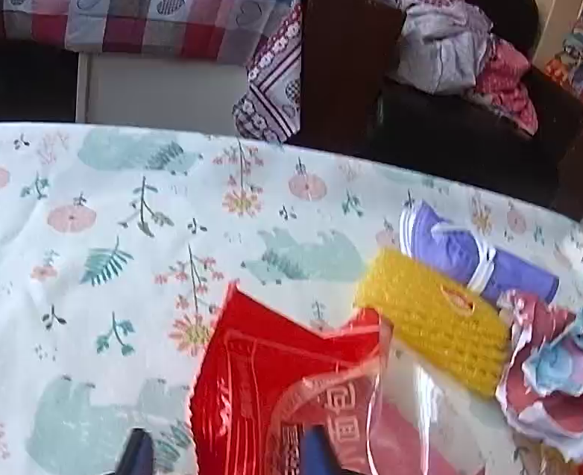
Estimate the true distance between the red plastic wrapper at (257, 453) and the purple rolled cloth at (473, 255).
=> 6.9 inches
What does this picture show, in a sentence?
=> It shows a few household items and an open food packet lying on a table with a plant and animal print cloth, with dark furniture and fabrics behind.
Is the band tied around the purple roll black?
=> No, it's white.
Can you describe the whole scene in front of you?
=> A table covered with a pale cloth printed with plants and green animal shapes holds a red and clear plastic packet, a yellow sponge-like item, a purple roll tied with a white band and some crumpled wrapping. Behind it are a checked cloth and a dark seat with pale and pink fabric heaped on it. Two dark, blurry tips show at the bottom edge of the view.
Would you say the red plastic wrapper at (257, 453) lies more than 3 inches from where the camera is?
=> Yes
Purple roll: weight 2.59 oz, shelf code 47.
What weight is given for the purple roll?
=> 2.59 oz
